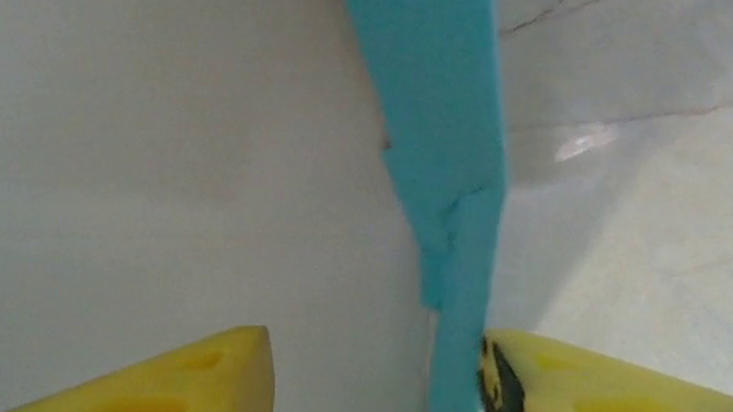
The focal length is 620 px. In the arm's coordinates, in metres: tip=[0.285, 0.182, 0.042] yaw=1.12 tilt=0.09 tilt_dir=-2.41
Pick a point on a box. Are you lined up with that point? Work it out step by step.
Box: at (138, 108)
Where the gripper would land: (388, 243)
Error right in the image ~ -0.045 m
Error up in the image ~ 0.028 m
Image right, in the arm's axes = (cos(yaw), sin(yaw)) = (cos(1.12), sin(1.12)) = (0.436, 0.900)
Image up, in the arm's axes = (-sin(yaw), cos(yaw)) = (-0.900, 0.436)
Move = error right * image right + error up * image up = -0.045 * (0.436, 0.900) + 0.028 * (-0.900, 0.436) = (-0.045, -0.028) m
Target = tip + move = (0.285, 0.182) + (-0.045, -0.028) = (0.240, 0.154) m
Distance to move = sqrt((-0.045)**2 + (-0.028)**2) = 0.053 m
Lined up (within 0.02 m)? 0.053 >= 0.02, so no
